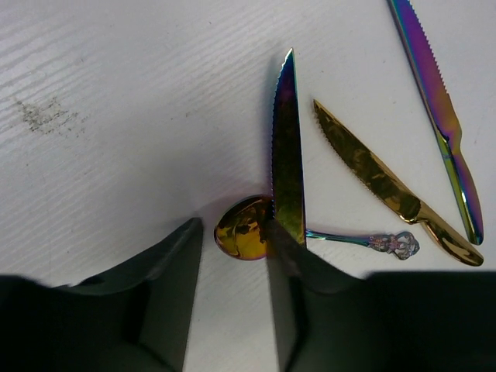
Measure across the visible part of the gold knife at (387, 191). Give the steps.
Actual size: about 1.7 cm
Edges: (381, 199), (399, 180)
Apparent size = sqrt((399 - 381)^2 + (199 - 180)^2) = 26 px
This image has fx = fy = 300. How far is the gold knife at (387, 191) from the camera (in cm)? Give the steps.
Distance = focal length * actual size / apparent size = 300 * 1.7 / 26 = 19.6 cm
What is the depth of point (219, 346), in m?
0.171
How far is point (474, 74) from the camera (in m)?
0.204
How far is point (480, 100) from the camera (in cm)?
21.3
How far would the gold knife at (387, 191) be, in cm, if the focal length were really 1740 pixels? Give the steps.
Distance = focal length * actual size / apparent size = 1740 * 1.7 / 26 = 113.8 cm
